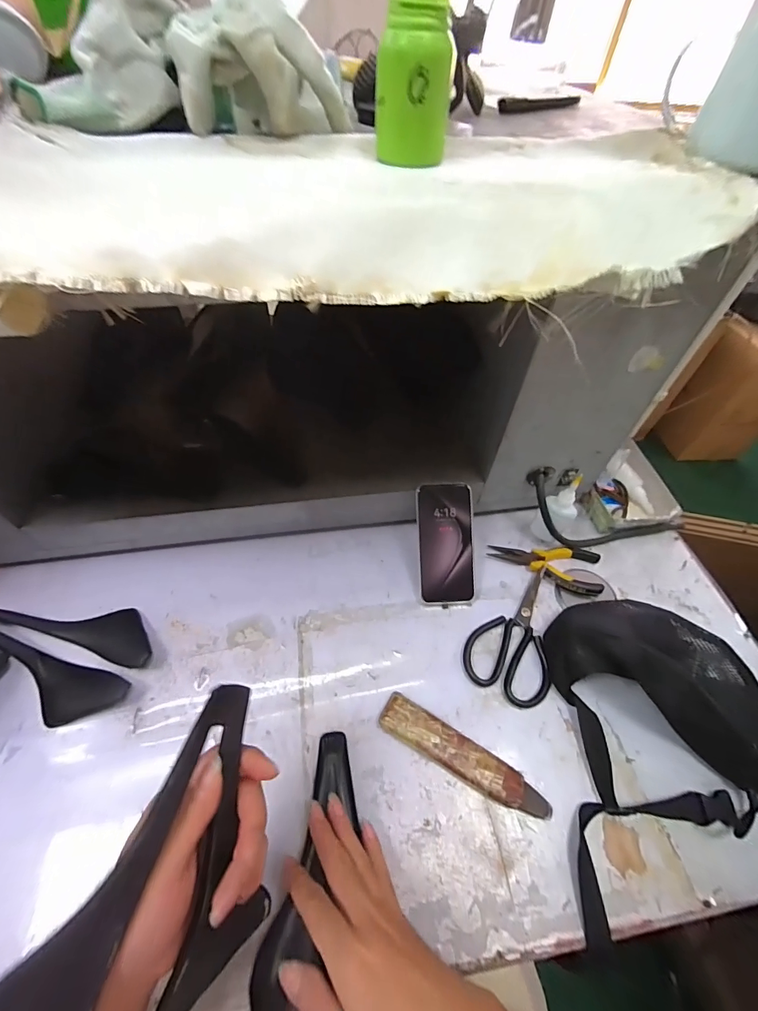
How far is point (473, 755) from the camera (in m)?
0.416
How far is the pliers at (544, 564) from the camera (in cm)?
56.7
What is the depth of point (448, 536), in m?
0.534
